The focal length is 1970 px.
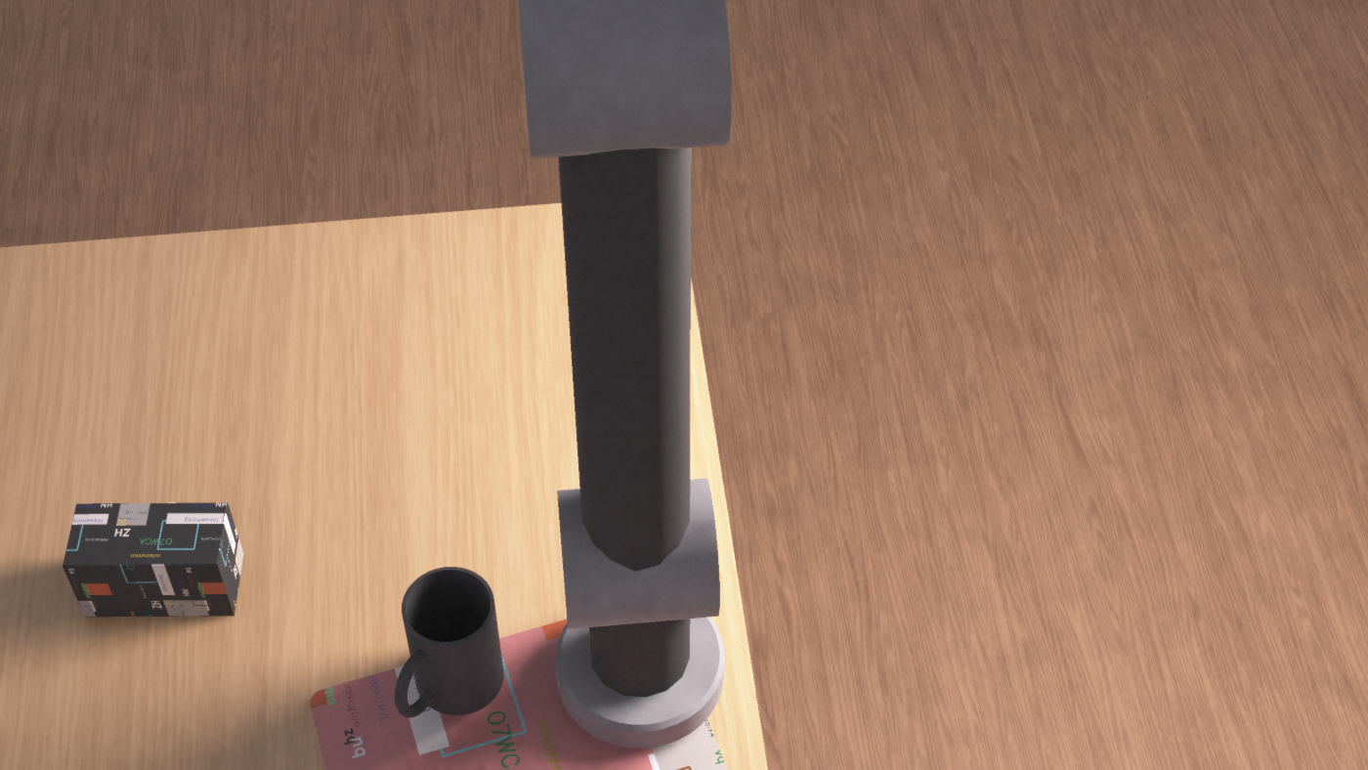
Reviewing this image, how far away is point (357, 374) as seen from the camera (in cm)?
180.5

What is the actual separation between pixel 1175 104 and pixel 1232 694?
1.090 m

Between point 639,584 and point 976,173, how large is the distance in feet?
5.893

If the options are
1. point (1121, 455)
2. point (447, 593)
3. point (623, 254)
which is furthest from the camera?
point (1121, 455)

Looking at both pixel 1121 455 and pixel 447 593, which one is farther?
pixel 1121 455

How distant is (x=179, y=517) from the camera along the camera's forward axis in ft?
5.283

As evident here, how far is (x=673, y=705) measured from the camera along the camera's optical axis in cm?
155.0

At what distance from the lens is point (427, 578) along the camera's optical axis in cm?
154.1

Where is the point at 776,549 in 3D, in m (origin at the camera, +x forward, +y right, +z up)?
(2.636, 0.124, -0.221)

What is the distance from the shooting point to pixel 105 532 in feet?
5.252

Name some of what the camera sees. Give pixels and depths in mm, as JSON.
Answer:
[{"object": "mug", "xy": [453, 664], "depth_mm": 1521}]

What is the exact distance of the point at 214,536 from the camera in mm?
1598

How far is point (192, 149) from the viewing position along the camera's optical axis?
3.104 metres

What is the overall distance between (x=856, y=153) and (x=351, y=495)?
1565 millimetres

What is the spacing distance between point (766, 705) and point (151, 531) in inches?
42.37

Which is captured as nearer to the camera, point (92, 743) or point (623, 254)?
point (623, 254)

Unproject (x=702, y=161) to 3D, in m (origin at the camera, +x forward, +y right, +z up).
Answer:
(3.093, 0.028, 0.351)

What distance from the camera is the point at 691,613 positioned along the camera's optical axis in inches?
56.90
